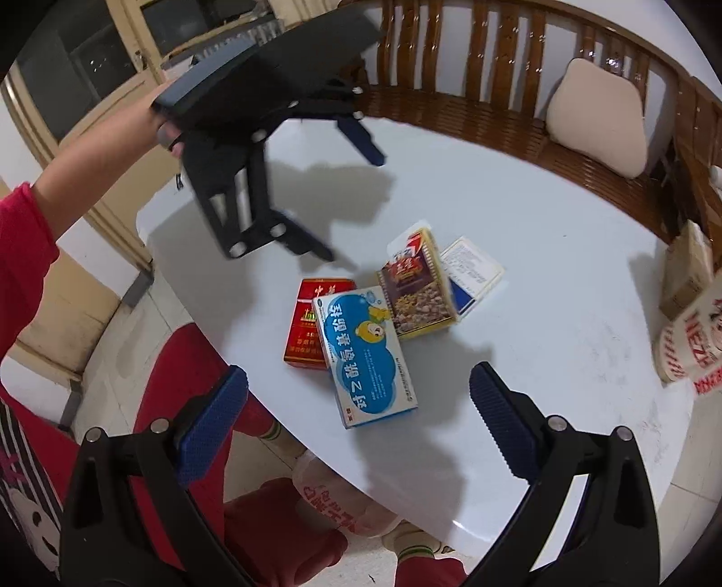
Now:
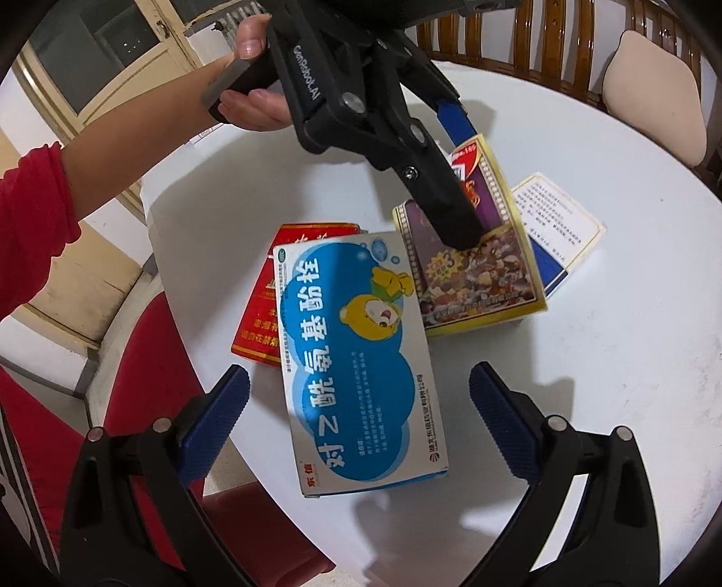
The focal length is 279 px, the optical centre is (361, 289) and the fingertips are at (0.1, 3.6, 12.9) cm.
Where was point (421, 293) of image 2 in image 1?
[394, 318]
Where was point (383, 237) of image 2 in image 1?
[372, 289]
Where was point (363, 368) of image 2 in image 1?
[370, 357]
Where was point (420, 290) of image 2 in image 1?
[393, 316]
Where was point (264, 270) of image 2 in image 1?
[297, 309]
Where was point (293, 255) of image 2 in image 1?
[326, 302]
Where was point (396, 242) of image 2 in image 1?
[379, 292]
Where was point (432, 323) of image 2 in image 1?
[400, 333]
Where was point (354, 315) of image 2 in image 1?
[362, 331]
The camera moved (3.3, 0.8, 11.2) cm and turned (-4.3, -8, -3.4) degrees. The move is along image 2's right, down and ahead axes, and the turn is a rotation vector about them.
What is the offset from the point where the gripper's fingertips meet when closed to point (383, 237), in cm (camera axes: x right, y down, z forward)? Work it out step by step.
Match in image 1: (372, 289)
Lens distortion: small
Without the rotation = (372, 289) rotated by (4.3, 8, 3.4) degrees = (412, 270)
Parallax in y = 270 - 237 = 33 px
Pixels from centre = 270 - 289 = -19 px
Depth = (focal length * move down - pixels from centre * move ahead) / parallax = (279 * 0.8 - (-19) * 11.2) / 33 = (223.2 - (-212.8)) / 33 = 436 / 33 = 13.2 cm
Right of the camera = (x - centre x) * depth / focal length = (383 - 361) * 13.2 / 279 = 1.0 cm
Down from the camera = (y - centre y) * depth / focal length = (237 - 289) * 13.2 / 279 = -2.5 cm
Offset = (right, down, depth) - fingertips = (1.0, -2.5, 13.2) - (0.1, 3.6, 12.9) = (0.9, -6.1, 0.3) cm
Between the fingers? no
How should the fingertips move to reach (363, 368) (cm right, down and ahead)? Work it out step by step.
Match in image 1: (370, 357)
Lens distortion: small
Without the rotation = (370, 357) rotated by (4.3, 8, 3.4) degrees = (406, 337)
Parallax in x = 406 - 363 = 43 px
Pixels from centre = 406 - 361 = 45 px
Depth = (focal length * move right - pixels from centre * move ahead) / parallax = (279 * 3.3 - 45 * 11.2) / 43 = (920.7 - 504) / 43 = 416.7 / 43 = 9.7 cm
Right of the camera = (x - centre x) * depth / focal length = (363 - 361) * 9.7 / 279 = 0.1 cm
Down from the camera = (y - centre y) * depth / focal length = (368 - 289) * 9.7 / 279 = 2.7 cm
Offset = (right, down, depth) - fingertips = (0.1, 2.7, 9.7) - (0.1, 3.6, 12.9) = (0.0, -0.9, -3.2) cm
Between the fingers? maybe
